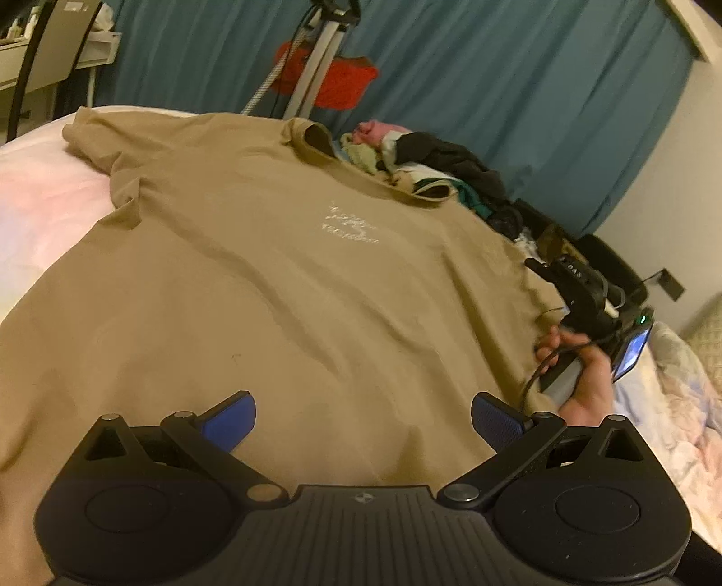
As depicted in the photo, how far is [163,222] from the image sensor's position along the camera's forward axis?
221 millimetres

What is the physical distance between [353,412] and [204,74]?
1.59 m

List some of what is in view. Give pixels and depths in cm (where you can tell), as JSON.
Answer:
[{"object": "tan T-shirt", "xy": [293, 280], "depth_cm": 23.2}, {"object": "bed", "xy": [41, 189]}, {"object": "red cloth", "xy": [343, 86], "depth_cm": 91.0}, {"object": "tripod stand", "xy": [316, 54], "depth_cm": 71.3}]

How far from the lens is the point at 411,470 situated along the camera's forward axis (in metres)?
0.17

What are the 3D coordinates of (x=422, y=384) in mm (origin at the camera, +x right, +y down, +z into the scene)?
(39, 45, 214)

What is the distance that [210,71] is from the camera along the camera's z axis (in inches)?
41.91

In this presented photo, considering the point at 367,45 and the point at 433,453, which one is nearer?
the point at 433,453

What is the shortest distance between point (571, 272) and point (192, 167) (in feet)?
1.39

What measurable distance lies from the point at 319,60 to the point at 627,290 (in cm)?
156.3

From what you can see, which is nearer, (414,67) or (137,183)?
(137,183)

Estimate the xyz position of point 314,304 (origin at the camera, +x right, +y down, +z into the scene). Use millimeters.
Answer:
(-33, -7, 224)

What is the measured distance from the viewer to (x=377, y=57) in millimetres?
1095

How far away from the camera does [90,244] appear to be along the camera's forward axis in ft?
0.56

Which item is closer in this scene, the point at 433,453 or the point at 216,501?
the point at 216,501

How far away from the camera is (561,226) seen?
63.19 inches

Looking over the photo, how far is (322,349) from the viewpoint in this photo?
0.20m

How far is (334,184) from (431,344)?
0.23m

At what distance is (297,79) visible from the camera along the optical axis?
31.93 inches
